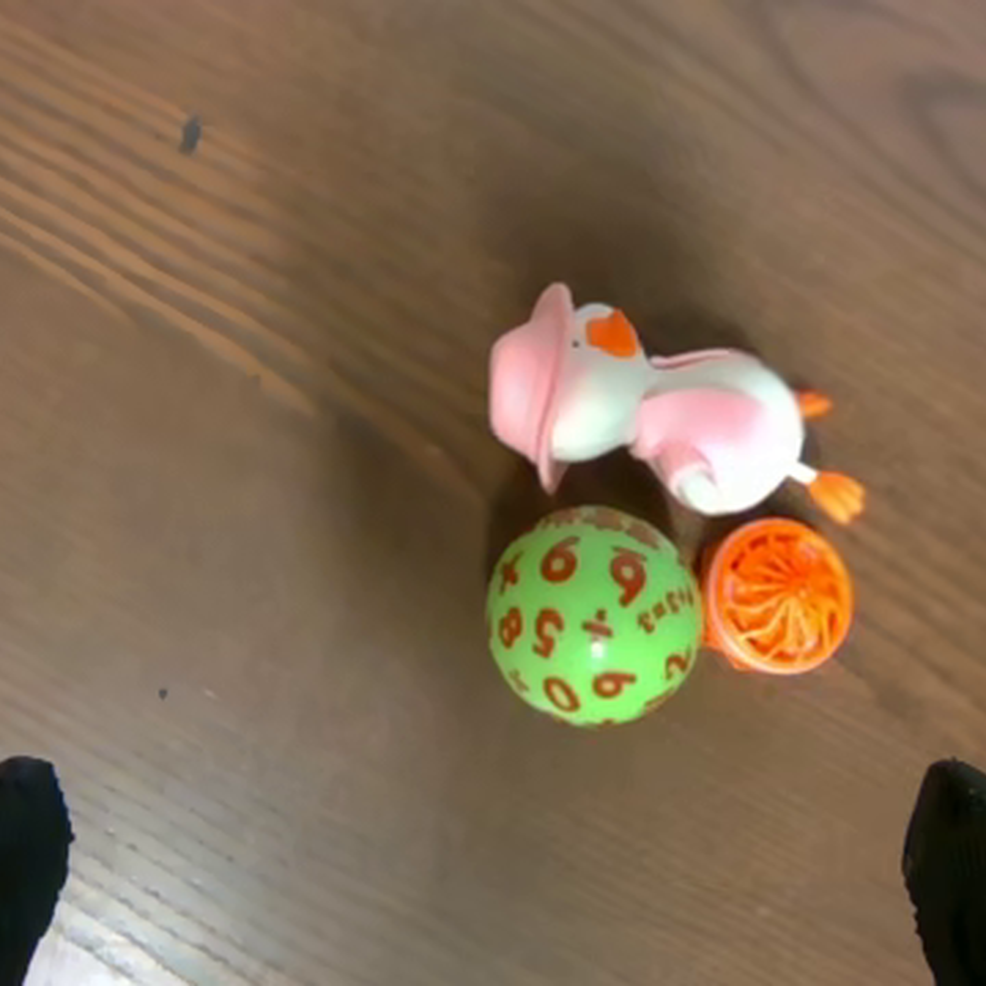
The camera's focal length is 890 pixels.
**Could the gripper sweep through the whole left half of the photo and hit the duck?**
no

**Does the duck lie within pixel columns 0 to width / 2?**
no

